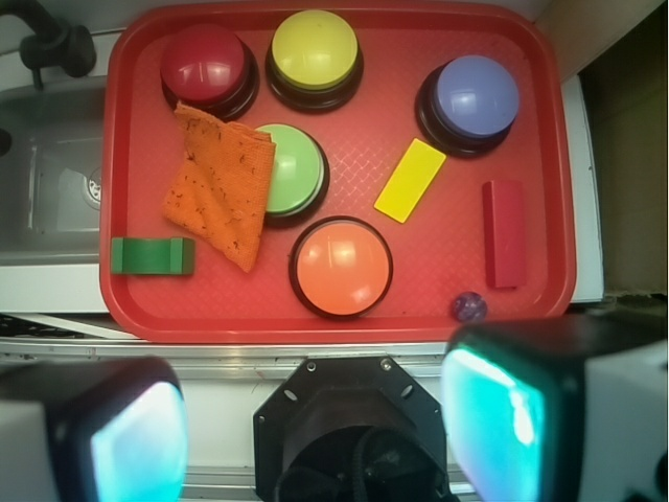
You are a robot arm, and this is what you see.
Euclidean distance the green button @ (295, 169) to the spot at pixel (61, 76) (centimeters)	25
the green button @ (295, 169) camera depth (centimeters)	27
camera range to the spot at pixel (15, 237) (centimeters)	29
camera-to-spot at pixel (98, 295) distance (centimeters)	29
the spot at pixel (408, 77) camera range (centimeters)	31
